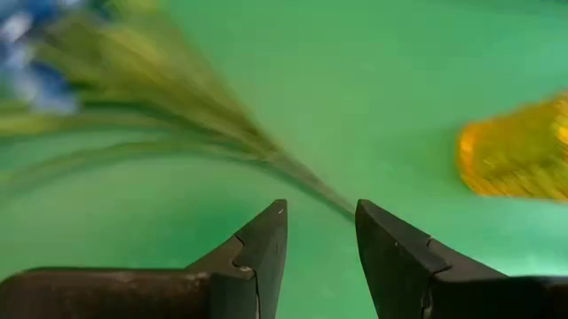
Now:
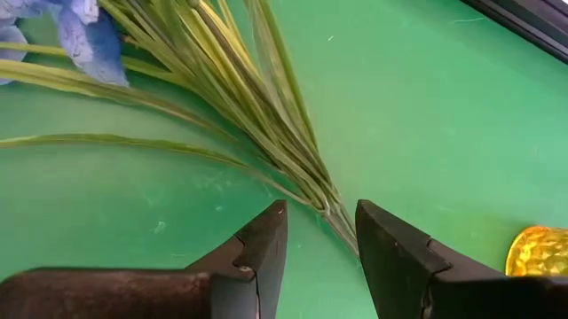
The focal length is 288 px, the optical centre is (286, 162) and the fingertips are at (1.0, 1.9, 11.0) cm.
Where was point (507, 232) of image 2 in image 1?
[445, 141]
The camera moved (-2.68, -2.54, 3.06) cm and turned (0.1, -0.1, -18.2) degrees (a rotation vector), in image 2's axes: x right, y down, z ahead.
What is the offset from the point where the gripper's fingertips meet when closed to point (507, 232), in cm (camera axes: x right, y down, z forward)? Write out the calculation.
In image 1: (445, 141)
Lens distortion: small
Without the rotation = (445, 141) rotated by (-0.1, 0.1, 18.2) degrees = (444, 192)
Shift in x = 444 - 507 = -63 px
Pixels from centre = 444 - 286 = 158 px
Depth = (focal length * move right - pixels from centre * move ahead) / shift = (288 * (-2.68) - 158 * 3.06) / (-63) = (-771.84 - 483.48) / (-63) = -1255.32 / (-63) = 19.9 cm
Right of the camera ≈ 15.4 cm
Down from the camera ≈ 4.9 cm
Offset = (right, down, depth) - fingertips = (15.4, 4.9, 19.9) - (1.0, 1.9, 11.0) = (14.4, 3.0, 8.9) cm
Is that point where the fingertips would close? no
